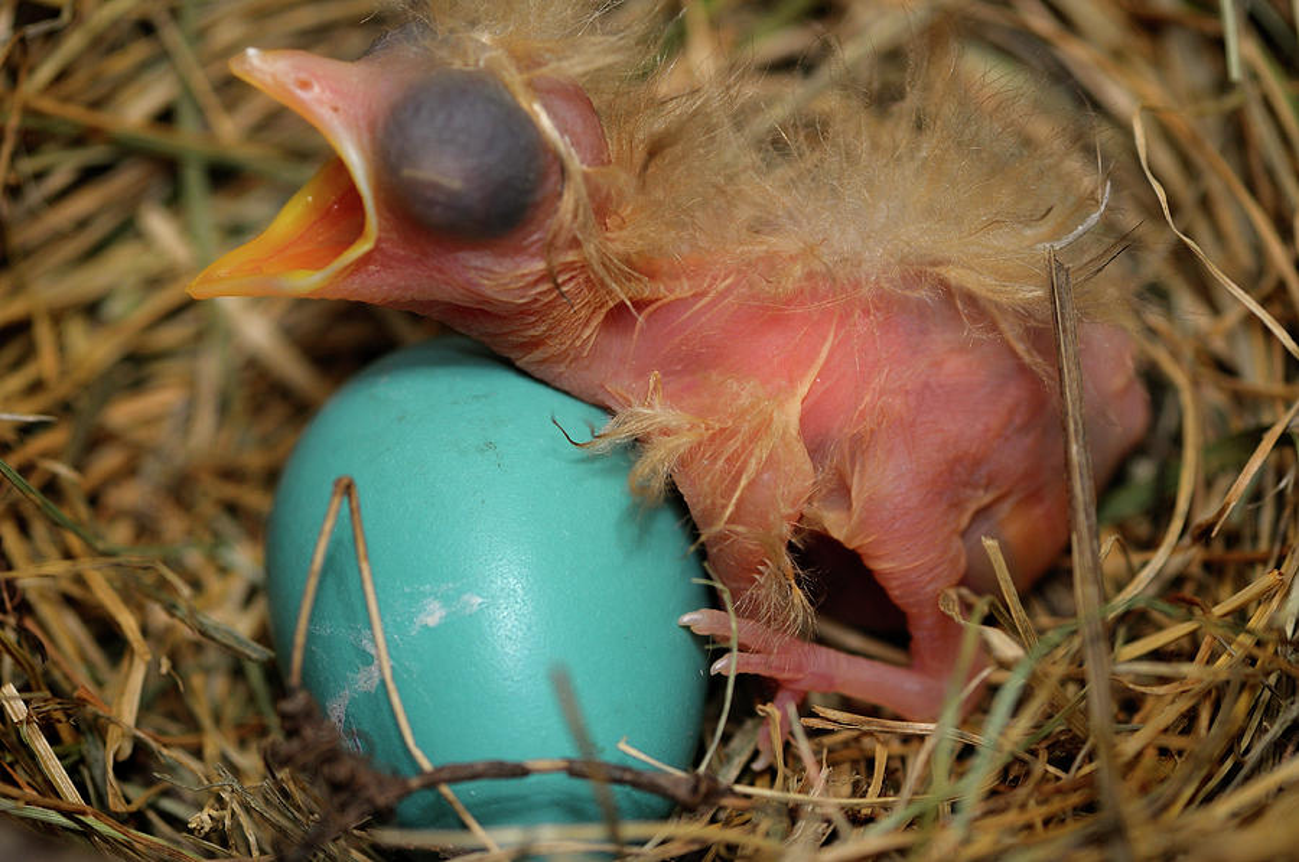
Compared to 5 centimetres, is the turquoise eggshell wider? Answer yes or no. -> No.
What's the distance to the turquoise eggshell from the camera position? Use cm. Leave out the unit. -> 7.7
